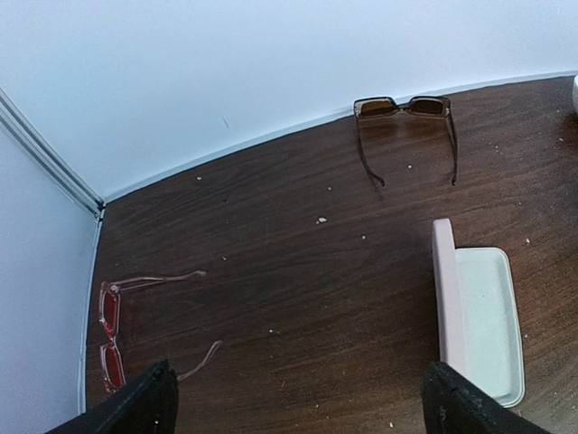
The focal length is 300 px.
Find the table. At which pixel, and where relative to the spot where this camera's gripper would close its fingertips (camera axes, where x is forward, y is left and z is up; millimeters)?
(298,271), offset (239, -1, 3)

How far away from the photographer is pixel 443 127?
0.405 meters

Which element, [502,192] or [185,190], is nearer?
[502,192]

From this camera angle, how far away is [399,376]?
0.817ft

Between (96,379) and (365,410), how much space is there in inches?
13.18

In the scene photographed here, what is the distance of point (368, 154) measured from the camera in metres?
0.405

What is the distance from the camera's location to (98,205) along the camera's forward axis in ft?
1.665

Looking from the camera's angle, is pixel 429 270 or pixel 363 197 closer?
pixel 429 270

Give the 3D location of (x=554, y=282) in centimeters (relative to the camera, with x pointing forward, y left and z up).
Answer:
(25.0, -28.7, -6.3)

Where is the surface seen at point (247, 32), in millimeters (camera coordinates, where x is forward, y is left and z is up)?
(346, 67, 259)

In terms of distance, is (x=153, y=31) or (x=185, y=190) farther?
(x=185, y=190)

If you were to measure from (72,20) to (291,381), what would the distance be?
1.661 feet

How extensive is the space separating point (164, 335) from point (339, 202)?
26.8 cm

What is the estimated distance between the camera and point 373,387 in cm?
25.0

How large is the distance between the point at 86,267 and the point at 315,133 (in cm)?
43.1

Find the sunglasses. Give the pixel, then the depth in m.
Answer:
(426,107), 0.400 m

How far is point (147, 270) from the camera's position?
38.0cm

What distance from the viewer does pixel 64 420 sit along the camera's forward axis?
276 mm

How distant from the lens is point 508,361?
0.224 metres
